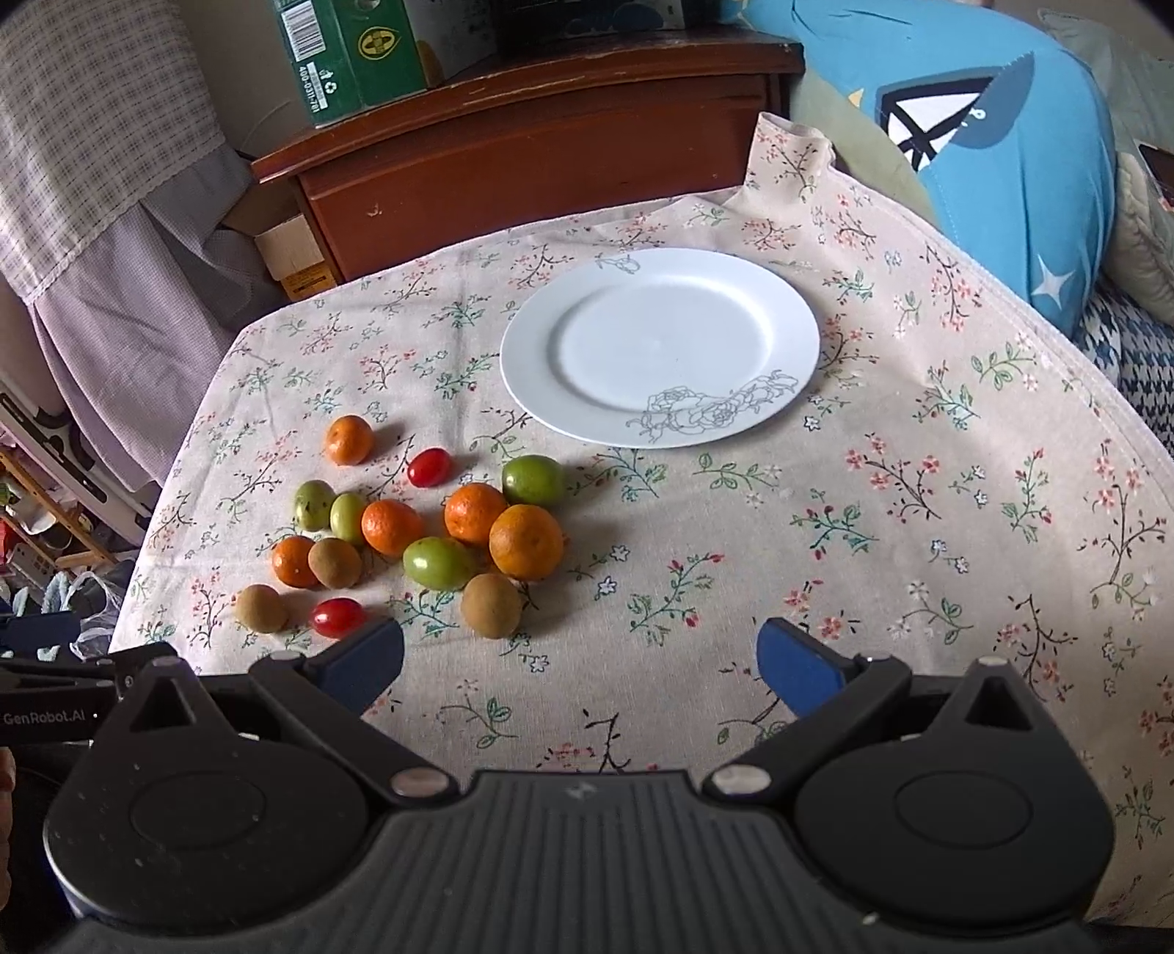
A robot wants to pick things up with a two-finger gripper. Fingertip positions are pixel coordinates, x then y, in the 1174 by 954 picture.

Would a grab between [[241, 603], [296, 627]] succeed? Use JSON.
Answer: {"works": true}

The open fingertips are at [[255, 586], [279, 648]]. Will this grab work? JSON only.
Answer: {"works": true}

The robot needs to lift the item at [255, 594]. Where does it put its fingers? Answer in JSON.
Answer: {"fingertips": [[225, 616], [316, 604]]}

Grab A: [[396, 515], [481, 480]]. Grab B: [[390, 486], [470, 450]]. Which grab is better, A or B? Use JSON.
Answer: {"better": "B", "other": "misses"}

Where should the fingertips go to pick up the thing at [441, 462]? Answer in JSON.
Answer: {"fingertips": [[386, 489], [478, 454]]}

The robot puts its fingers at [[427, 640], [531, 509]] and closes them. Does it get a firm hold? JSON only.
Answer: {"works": false, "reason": "finger_hits_object"}

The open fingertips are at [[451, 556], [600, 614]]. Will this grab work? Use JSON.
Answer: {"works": false, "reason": "finger_hits_object"}

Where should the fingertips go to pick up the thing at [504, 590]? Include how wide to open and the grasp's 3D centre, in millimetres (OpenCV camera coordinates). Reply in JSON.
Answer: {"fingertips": [[428, 531], [547, 623]], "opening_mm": 86, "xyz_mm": [-46, 38, 256]}

